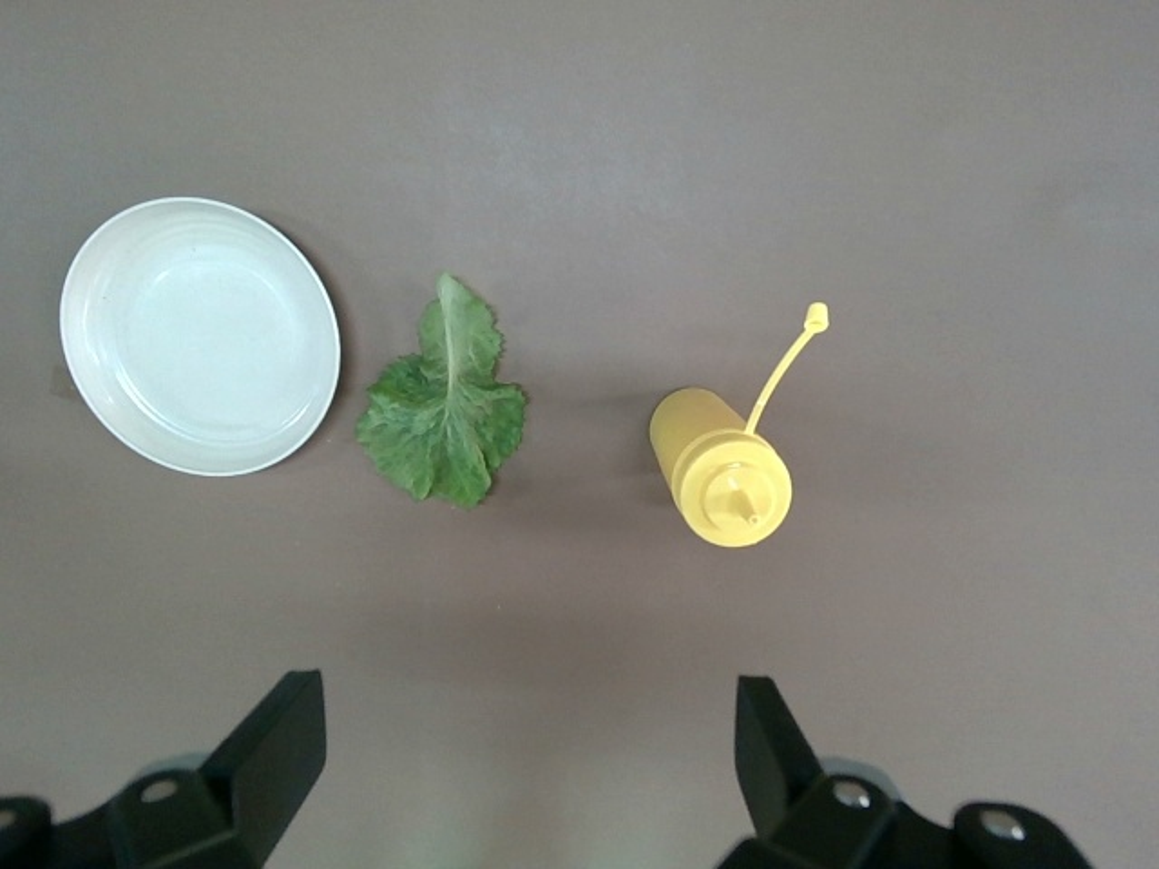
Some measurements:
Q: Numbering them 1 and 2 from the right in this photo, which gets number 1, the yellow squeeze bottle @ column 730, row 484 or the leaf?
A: The yellow squeeze bottle.
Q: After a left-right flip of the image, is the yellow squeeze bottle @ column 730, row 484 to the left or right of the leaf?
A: Left.
